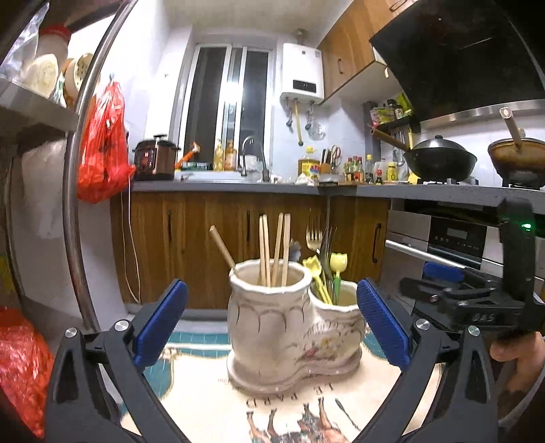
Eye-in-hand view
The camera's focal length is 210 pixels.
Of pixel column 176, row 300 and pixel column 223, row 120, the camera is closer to pixel column 176, row 300.
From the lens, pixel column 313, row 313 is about 0.21m away.
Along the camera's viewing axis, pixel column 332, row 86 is 1.30m out.
